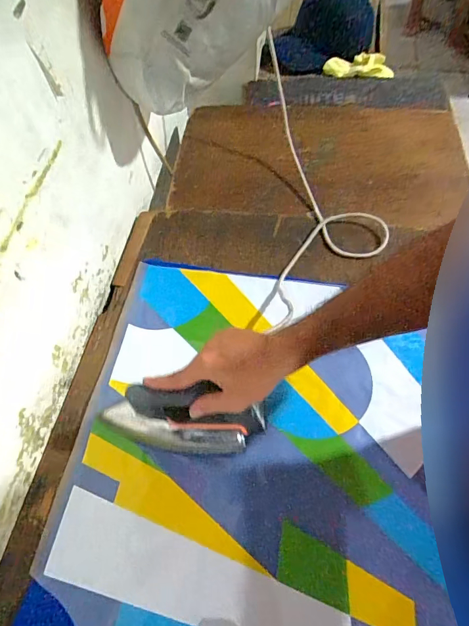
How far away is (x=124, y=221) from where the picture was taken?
0.750 m

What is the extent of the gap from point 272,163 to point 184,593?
2.538 ft

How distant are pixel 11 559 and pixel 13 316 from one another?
31.0cm

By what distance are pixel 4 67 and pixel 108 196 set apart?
270 millimetres

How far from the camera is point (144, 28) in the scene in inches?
21.32

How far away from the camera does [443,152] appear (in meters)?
0.824

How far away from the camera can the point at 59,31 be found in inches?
20.15

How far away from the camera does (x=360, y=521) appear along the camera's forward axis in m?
0.491

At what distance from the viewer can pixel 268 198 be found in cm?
80.4

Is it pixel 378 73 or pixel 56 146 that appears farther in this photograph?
pixel 378 73

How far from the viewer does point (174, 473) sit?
1.694 feet

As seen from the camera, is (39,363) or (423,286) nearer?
(423,286)

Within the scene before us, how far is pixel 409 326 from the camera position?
16.36 inches

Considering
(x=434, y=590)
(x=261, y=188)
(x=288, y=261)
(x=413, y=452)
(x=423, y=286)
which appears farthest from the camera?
(x=261, y=188)

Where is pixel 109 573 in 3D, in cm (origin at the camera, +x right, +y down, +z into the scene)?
(-15.4, 32.1, 45.6)

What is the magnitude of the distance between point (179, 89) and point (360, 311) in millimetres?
422

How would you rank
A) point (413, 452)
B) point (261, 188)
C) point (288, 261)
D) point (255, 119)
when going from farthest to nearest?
1. point (255, 119)
2. point (261, 188)
3. point (288, 261)
4. point (413, 452)

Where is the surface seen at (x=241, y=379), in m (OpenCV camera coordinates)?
(0.007, 0.072, 0.419)

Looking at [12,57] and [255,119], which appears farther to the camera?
[255,119]

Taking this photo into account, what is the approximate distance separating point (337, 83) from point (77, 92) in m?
0.656

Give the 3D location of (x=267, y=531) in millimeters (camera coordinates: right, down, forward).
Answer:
(41, 278, 484)

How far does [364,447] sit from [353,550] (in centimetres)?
13.0

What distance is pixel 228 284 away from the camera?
0.688 m
